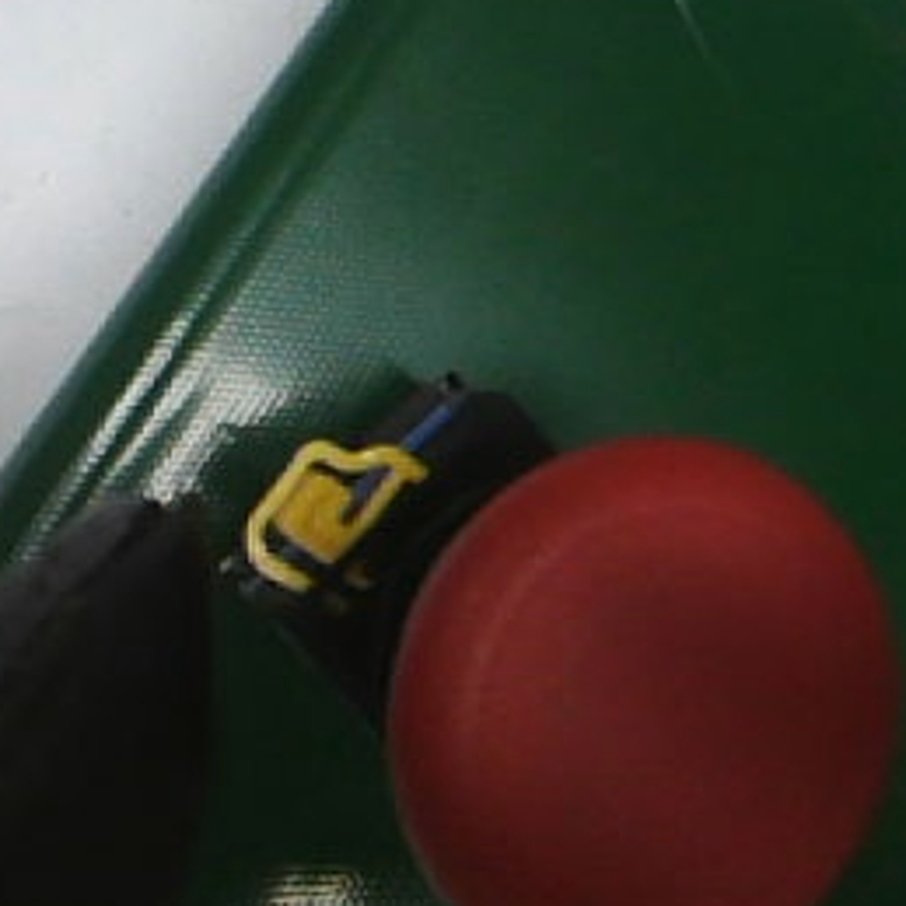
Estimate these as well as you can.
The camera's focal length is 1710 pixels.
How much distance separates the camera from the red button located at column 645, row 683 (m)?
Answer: around 0.128 m
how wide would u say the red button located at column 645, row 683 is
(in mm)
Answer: around 40 mm
